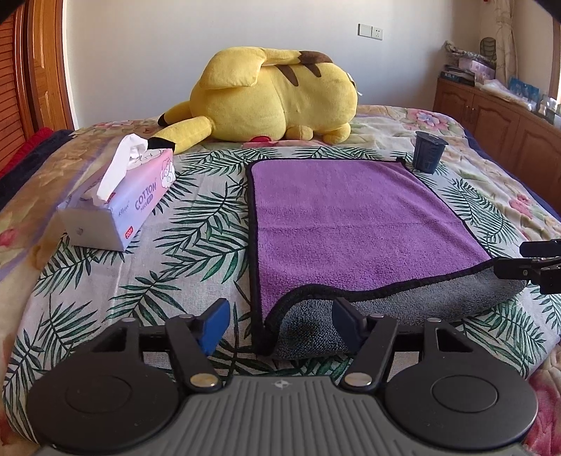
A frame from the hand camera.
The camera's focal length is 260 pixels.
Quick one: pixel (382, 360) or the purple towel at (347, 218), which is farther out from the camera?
That's the purple towel at (347, 218).
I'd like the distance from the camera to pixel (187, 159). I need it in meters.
I'd estimate 0.416 m.
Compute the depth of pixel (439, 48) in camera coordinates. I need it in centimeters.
It's 118.5 cm away.
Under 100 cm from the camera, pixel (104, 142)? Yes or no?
Yes
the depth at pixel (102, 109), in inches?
Roughly 47.2 in.
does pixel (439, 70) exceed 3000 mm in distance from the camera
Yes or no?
No
